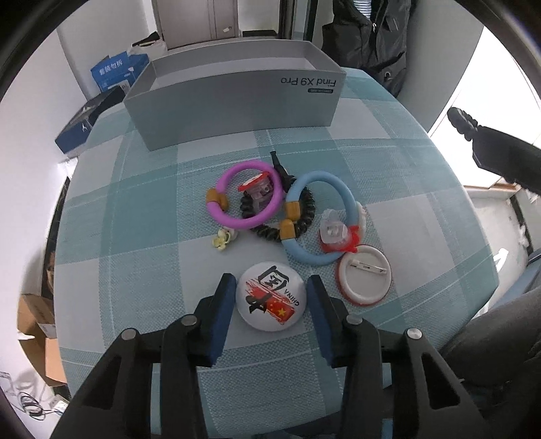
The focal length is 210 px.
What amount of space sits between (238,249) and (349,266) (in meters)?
0.074

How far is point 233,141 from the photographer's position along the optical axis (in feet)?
0.558

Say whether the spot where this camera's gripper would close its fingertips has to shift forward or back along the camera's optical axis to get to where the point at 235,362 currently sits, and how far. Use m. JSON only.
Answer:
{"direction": "back", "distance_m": 0.026}

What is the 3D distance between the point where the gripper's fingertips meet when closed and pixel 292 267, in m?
0.018

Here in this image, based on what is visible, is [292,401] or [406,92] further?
[406,92]

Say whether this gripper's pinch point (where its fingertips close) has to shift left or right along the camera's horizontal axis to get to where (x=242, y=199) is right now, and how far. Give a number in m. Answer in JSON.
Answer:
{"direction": "left", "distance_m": 0.019}

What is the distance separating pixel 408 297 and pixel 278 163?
0.132m

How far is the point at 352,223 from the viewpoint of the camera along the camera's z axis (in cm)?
12.9

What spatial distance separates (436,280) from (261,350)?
0.144 meters

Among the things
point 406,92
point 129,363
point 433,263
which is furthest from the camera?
point 406,92

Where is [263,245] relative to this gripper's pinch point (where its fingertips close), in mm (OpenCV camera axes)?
(-4, -25, 4)

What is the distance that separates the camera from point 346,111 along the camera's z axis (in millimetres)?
197

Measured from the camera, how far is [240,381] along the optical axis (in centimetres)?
10.0

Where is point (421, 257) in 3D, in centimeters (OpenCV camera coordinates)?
(12.0, 2.1, 13.3)

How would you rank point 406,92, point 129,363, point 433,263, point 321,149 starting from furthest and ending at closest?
1. point 406,92
2. point 321,149
3. point 433,263
4. point 129,363

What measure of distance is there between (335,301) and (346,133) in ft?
0.537

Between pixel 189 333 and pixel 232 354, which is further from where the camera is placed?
pixel 232 354

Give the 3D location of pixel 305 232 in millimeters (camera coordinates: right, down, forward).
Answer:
(23, 1, 136)

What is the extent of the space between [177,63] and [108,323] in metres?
0.258

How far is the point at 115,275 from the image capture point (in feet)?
0.393

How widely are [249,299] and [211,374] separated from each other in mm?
56

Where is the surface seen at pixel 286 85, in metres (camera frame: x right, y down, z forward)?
(0.013, -0.113, 0.134)

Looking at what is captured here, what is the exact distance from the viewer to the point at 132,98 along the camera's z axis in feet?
0.357

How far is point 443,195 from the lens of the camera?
157 millimetres

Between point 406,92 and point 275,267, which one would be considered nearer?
point 275,267

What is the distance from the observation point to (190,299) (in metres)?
0.119

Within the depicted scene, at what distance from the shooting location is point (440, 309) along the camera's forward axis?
4.53 inches
